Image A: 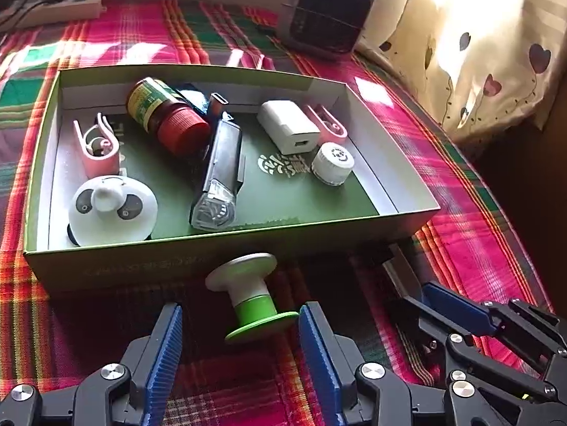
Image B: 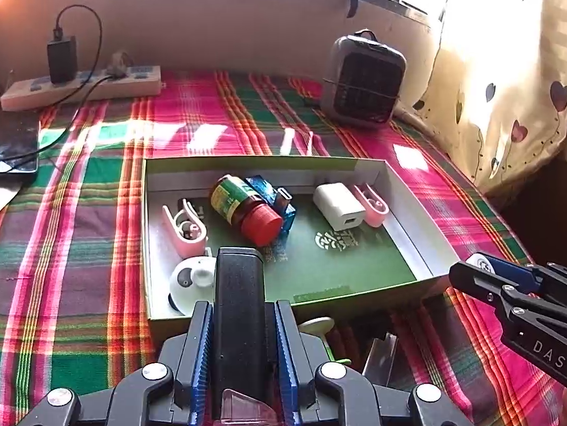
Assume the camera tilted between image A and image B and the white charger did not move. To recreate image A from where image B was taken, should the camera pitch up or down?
Down

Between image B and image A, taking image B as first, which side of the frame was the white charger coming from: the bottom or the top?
The bottom

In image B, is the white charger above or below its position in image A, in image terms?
Below

